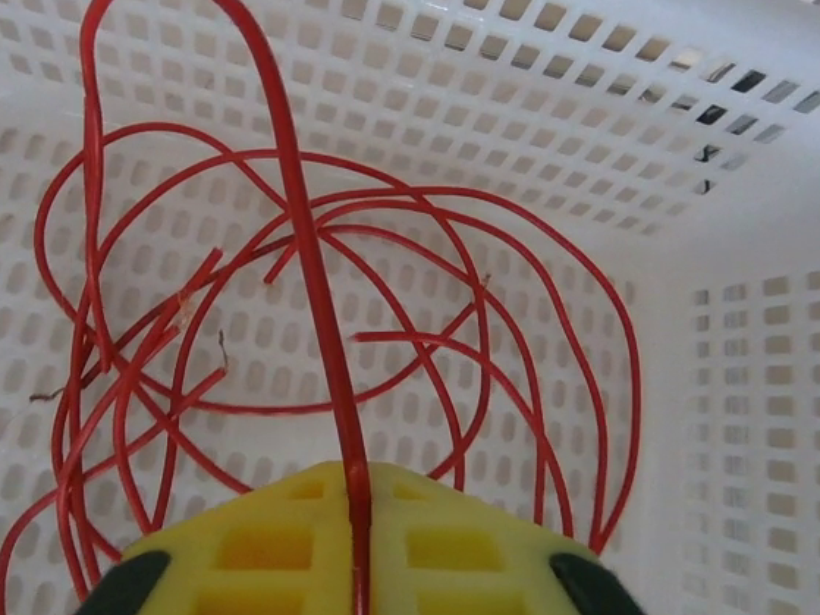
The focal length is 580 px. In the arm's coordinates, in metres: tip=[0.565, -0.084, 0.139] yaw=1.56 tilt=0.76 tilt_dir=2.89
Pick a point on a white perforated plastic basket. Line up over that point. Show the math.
White perforated plastic basket: pixel (597, 79)
Where the gripper would land: (290, 465)
Error right in the picture: about 0.080 m
Error up in the picture: about 0.112 m
Picture right, in the arm's axes = (cos(yaw), sin(yaw)) = (cos(1.56), sin(1.56)) = (0.011, 1.000)
Picture up, in the arm's axes = (-sin(yaw), cos(yaw)) = (-1.000, 0.011)
Move = error right * picture right + error up * picture up = 0.080 * (0.011, 1.000) + 0.112 * (-1.000, 0.011) = (-0.111, 0.081) m
Target = tip + move = (0.565, -0.084) + (-0.111, 0.081) = (0.454, -0.003) m
Distance to move = sqrt((-0.111)^2 + 0.081^2) = 0.137 m
Lined up to begin with (within 0.02 m)? 0.137 >= 0.02, so no
